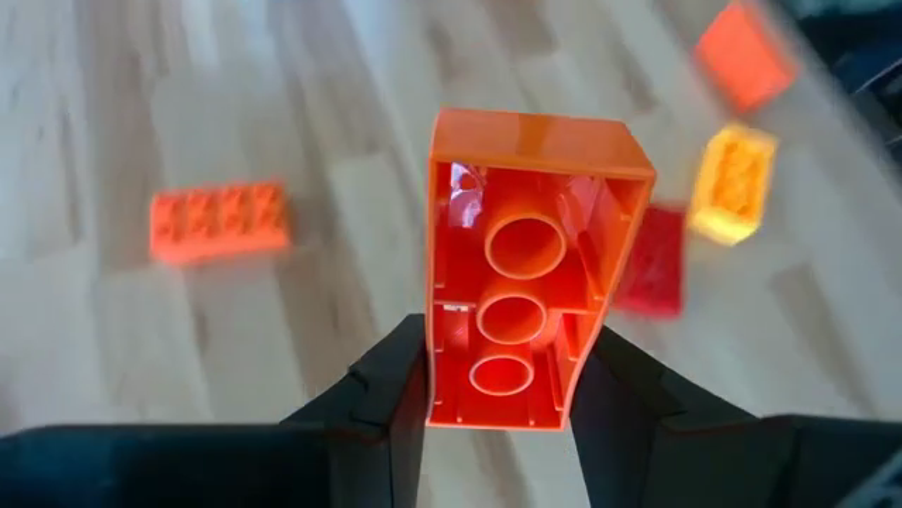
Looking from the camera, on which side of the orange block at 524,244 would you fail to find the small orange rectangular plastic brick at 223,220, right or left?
Right.
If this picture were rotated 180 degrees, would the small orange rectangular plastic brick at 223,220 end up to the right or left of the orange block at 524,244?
Right.
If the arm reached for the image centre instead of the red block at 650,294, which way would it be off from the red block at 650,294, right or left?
Left.
